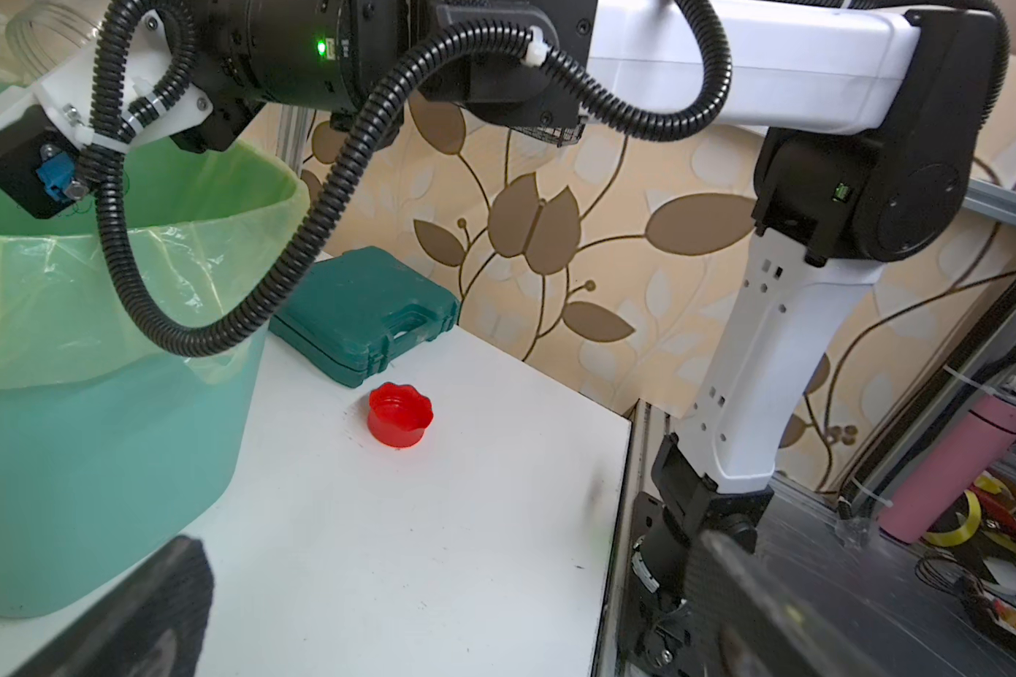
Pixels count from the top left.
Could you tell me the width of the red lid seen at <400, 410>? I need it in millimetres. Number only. 70
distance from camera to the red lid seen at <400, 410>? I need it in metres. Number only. 0.558
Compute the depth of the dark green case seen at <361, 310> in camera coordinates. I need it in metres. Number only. 0.633
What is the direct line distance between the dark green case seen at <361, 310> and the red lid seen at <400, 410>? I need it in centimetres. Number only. 14.0
